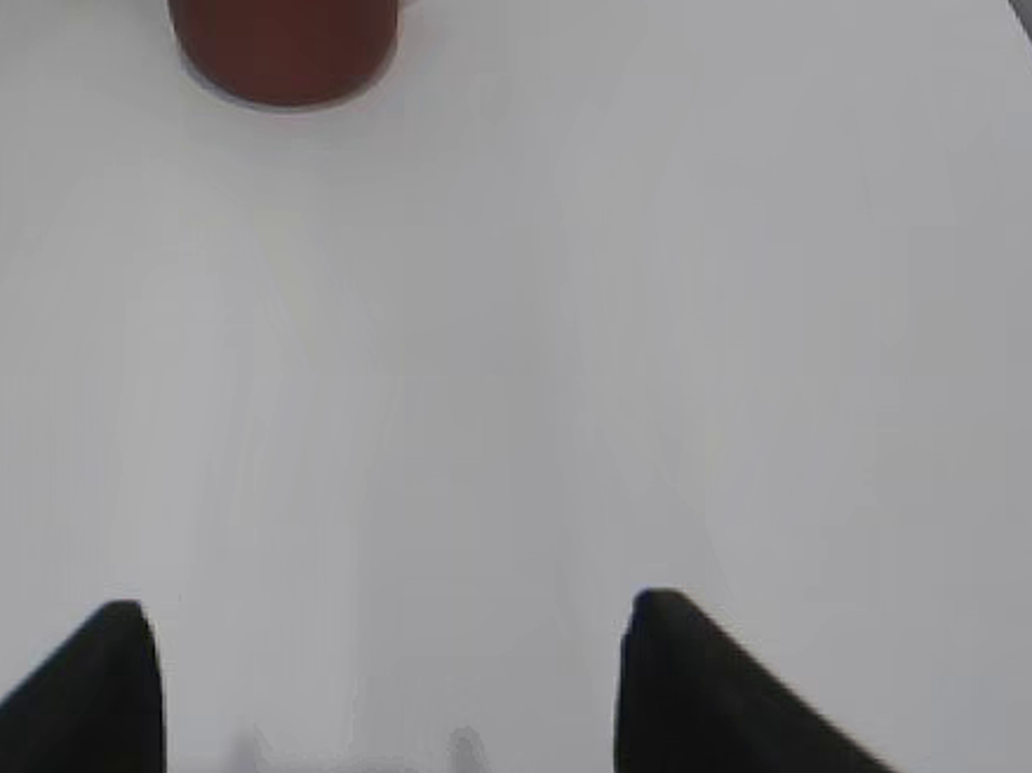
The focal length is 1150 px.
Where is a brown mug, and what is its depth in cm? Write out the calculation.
Pixel: (287, 8)
Endpoints: (172, 15), (398, 15)
Span in the image = 398 − 172 = 226 px
True span ≈ 7.3 cm
Distance from the camera = focal length × true span ÷ span in the image = 1150 × 7.3 ÷ 226 = 37.1 cm
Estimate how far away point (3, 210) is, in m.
0.36
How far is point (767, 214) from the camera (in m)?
0.37
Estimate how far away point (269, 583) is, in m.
0.29
